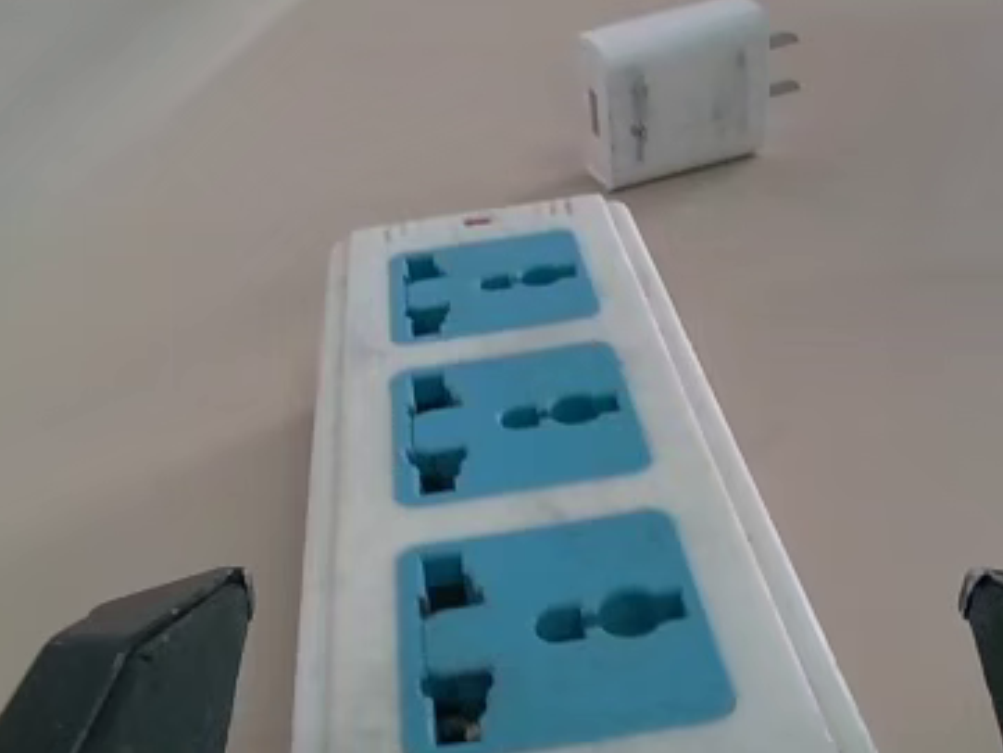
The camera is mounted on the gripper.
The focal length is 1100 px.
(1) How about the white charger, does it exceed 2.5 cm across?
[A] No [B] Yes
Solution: [B] Yes
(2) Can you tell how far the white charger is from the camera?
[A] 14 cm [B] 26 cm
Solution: [B] 26 cm
